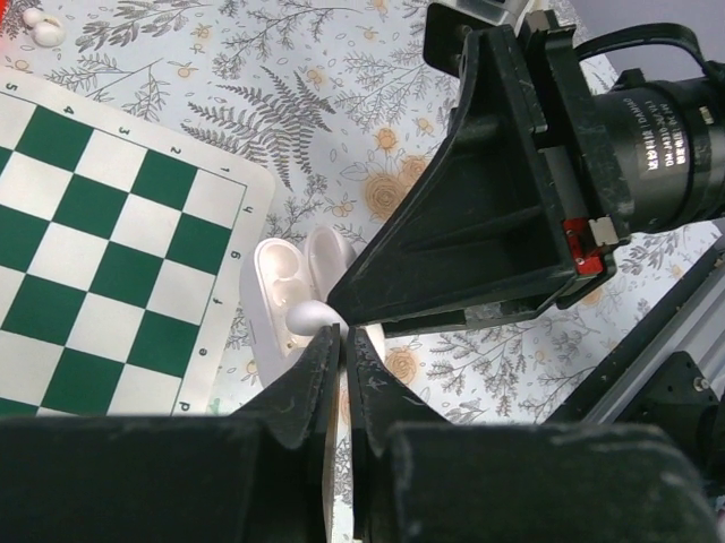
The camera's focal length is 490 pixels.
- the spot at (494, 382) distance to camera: 41.1 centimetres
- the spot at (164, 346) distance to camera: 31.7 centimetres
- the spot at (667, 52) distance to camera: 55.7 centimetres
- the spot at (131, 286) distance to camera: 31.9 centimetres
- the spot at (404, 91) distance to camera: 45.4 centimetres
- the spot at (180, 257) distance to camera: 33.6 centimetres
